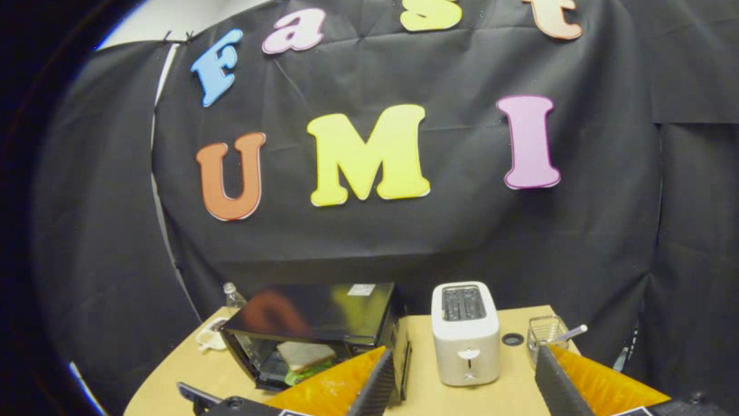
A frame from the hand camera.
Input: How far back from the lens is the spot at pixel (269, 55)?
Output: It's about 853 millimetres away.
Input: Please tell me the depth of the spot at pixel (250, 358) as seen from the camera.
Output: Maybe 514 millimetres.
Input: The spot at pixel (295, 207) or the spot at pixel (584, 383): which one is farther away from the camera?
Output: The spot at pixel (295, 207) is more distant.
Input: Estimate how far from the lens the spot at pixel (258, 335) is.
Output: Its depth is about 462 millimetres.
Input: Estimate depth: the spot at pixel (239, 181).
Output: Approximately 928 millimetres.
